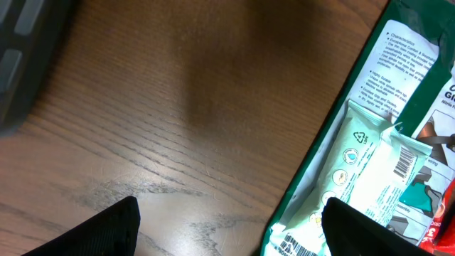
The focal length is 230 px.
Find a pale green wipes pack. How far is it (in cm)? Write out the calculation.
Pixel: (377, 158)
Edges: (321, 170), (393, 210)
Size in pixels = √((393 - 321)² + (210 - 170)²) = 82 px
Actual size ≈ 6.9 cm
Depth = focal length × actual size / size in pixels = 230 × 6.9 / 82 = 19.4 cm
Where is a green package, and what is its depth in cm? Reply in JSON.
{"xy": [400, 82], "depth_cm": 19.5}
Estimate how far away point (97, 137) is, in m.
0.189
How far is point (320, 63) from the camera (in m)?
0.201
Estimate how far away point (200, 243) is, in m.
0.211
